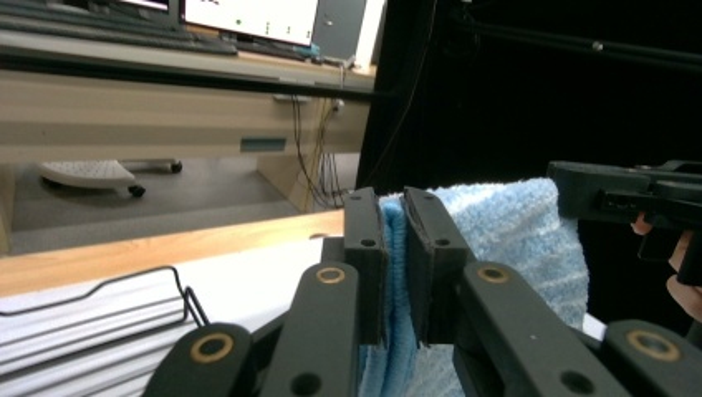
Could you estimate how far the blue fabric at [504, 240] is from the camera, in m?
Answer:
Its depth is about 0.151 metres.
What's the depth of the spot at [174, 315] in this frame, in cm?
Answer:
Roughly 35.7 centimetres from the viewpoint.
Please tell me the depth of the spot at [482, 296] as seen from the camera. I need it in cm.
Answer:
6.4 centimetres.
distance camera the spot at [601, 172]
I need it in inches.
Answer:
About 6.6 inches from the camera.
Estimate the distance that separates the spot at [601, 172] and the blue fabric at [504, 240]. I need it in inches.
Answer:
About 2.5 inches, straight-line.
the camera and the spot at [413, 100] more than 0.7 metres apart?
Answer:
Yes
